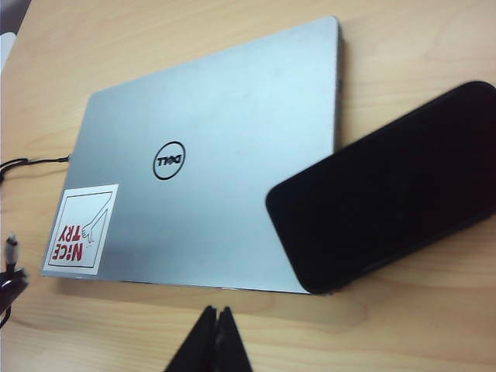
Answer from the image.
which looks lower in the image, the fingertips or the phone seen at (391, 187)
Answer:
In the image, the fingertips appear lower than the phone seen at (391, 187).
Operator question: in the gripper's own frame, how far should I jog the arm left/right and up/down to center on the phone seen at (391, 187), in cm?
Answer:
Shift 9.4 cm right and 3.6 cm down.
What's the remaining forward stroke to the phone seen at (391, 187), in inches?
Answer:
About 5.1 in along the axis.
